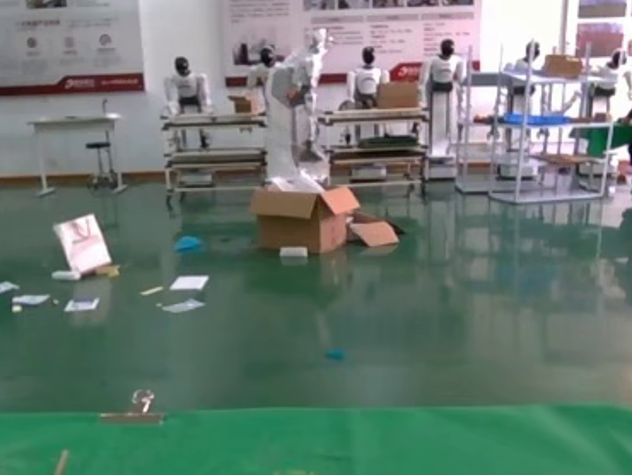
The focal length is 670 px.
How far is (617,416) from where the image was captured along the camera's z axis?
72.1cm

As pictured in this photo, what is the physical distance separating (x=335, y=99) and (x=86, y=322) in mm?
4102

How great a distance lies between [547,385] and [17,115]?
20.064 ft

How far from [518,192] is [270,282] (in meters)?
3.045

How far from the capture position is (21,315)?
3.716 meters

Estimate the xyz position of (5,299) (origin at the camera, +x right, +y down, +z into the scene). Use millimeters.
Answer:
(-1860, 375, 3963)

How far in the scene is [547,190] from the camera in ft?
21.545

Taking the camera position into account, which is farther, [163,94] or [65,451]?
[163,94]

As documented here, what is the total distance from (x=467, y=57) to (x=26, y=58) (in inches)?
173.02

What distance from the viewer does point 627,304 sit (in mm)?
3820

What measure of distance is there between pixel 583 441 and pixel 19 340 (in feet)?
10.562

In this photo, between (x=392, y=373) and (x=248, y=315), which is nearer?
(x=392, y=373)

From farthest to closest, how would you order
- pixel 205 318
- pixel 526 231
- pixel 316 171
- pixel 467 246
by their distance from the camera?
pixel 316 171 → pixel 526 231 → pixel 467 246 → pixel 205 318

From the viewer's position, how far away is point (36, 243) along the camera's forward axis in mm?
5109

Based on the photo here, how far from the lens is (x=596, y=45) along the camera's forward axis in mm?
6737

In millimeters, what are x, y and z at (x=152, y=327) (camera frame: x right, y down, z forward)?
(-864, 477, 3511)

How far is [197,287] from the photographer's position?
161.22 inches

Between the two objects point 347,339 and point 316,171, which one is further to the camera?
point 316,171

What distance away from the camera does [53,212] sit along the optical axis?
19.774 ft

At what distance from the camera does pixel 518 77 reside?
632.6 cm

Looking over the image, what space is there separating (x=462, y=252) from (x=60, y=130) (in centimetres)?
452.5

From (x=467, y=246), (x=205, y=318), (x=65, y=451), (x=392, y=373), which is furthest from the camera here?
(x=467, y=246)

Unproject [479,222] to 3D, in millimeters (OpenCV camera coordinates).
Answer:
(1343, -112, 5574)
